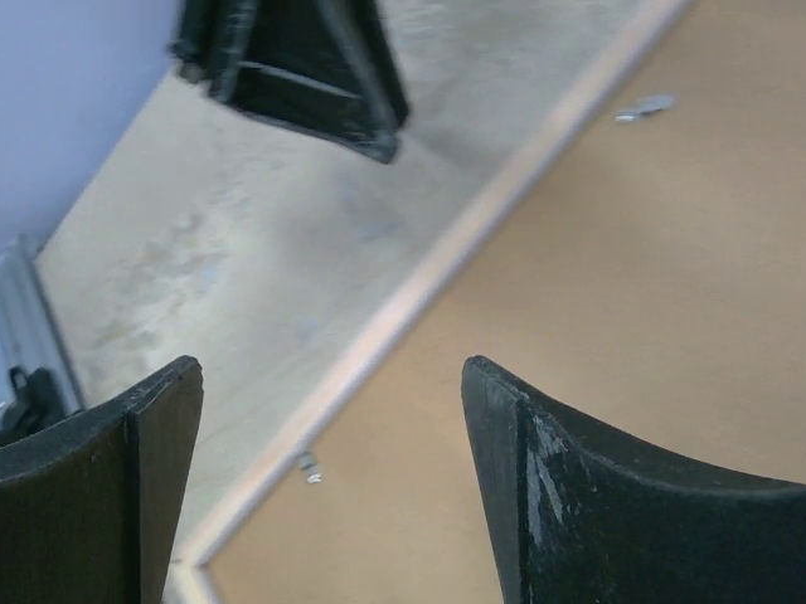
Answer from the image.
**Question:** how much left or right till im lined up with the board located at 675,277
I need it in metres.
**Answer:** It comes to 0.141 m to the right.

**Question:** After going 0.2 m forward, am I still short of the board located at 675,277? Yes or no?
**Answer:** No.

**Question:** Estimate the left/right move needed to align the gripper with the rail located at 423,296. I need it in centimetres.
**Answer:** About 4.5 cm to the right.

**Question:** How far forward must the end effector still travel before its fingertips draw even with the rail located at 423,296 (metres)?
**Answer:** Estimated 0.096 m.

